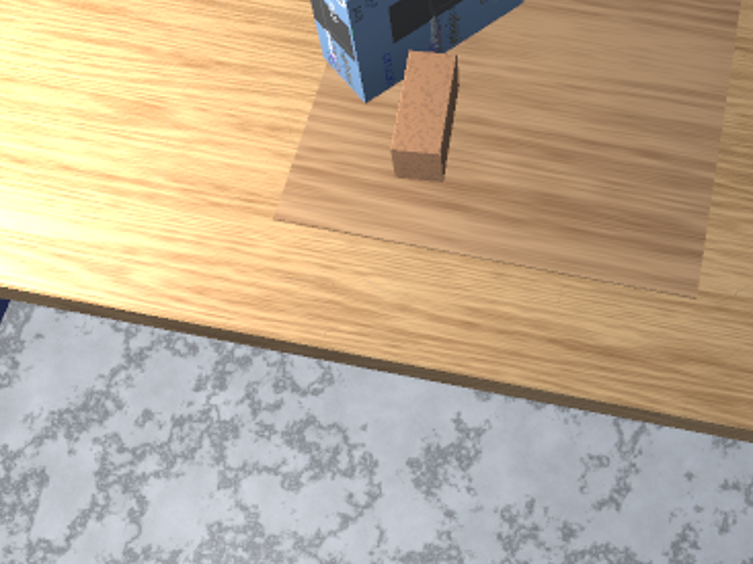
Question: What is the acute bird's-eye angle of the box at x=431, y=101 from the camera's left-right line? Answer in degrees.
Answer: Around 80°

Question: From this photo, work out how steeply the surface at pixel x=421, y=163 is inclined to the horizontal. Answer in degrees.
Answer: Around 89°

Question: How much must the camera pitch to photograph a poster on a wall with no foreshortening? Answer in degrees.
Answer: Around 63°

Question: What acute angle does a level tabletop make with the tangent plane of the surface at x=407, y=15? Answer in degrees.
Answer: Around 90°

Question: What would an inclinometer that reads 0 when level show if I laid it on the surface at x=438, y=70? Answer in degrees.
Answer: Around 0°

